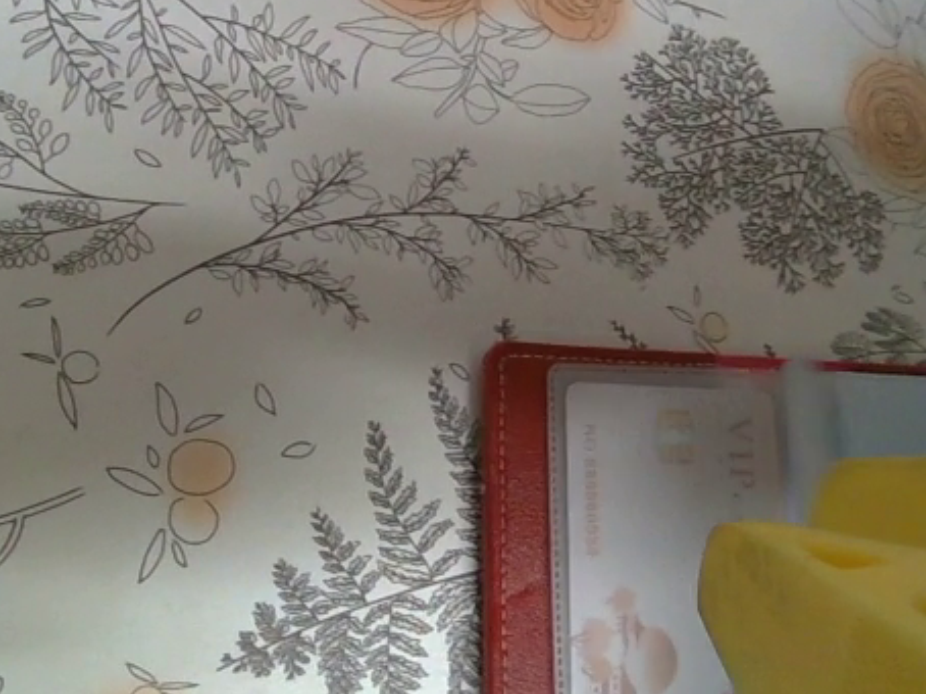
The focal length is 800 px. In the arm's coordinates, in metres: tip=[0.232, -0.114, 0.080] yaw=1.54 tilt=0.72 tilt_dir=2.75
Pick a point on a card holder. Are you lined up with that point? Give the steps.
Card holder: pixel (517, 568)
Where the gripper would land if lowered straight down: (266, 508)
Error right in the image ~ 0.051 m
Error up in the image ~ -0.013 m
Image right, in the arm's axes = (cos(yaw), sin(yaw)) = (cos(1.54), sin(1.54)) = (0.031, 1.000)
Image up, in the arm's axes = (-sin(yaw), cos(yaw)) = (-1.000, 0.031)
Move = error right * image right + error up * image up = 0.051 * (0.031, 1.000) + (-0.013) * (-1.000, 0.031) = (0.015, 0.051) m
Goal = tip + move = (0.232, -0.114) + (0.015, 0.051) = (0.247, -0.063) m
Distance to move = sqrt(0.015**2 + 0.051**2) = 0.053 m
Lined up (within 0.02 m)? 0.053 >= 0.02, so no
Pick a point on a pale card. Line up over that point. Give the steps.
Pale card: pixel (643, 568)
Where the gripper would land if lowered straight down: (266, 508)
Error right in the image ~ 0.085 m
Error up in the image ~ -0.015 m
Image right, in the arm's axes = (cos(yaw), sin(yaw)) = (cos(1.54), sin(1.54)) = (0.031, 1.000)
Image up, in the arm's axes = (-sin(yaw), cos(yaw)) = (-1.000, 0.031)
Move = error right * image right + error up * image up = 0.085 * (0.031, 1.000) + (-0.015) * (-1.000, 0.031) = (0.018, 0.085) m
Goal = tip + move = (0.232, -0.114) + (0.018, 0.085) = (0.250, -0.029) m
Distance to move = sqrt(0.018**2 + 0.085**2) = 0.087 m
Lined up before the move (within 0.02 m)? 0.087 >= 0.02, so no
